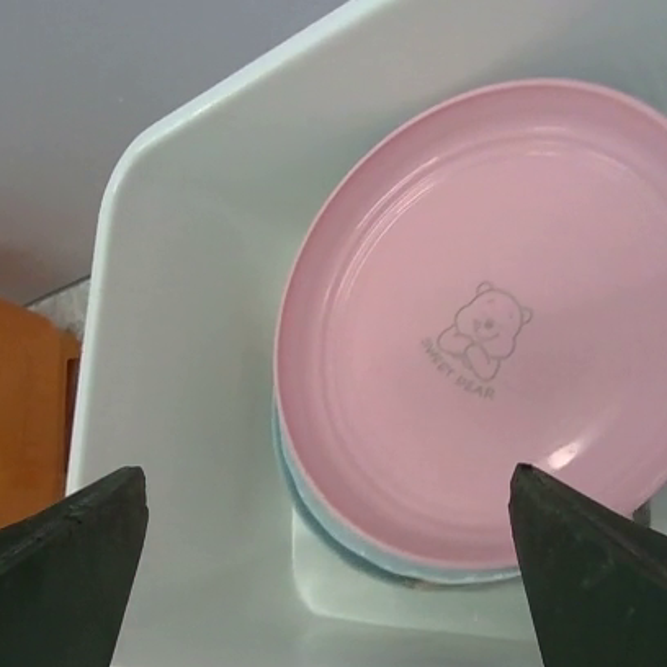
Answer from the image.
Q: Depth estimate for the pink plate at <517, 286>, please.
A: 0.266 meters
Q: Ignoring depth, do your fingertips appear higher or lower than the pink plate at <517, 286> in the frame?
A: lower
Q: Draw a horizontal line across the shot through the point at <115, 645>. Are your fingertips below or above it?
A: above
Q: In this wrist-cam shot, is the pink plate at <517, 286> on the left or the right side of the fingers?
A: right
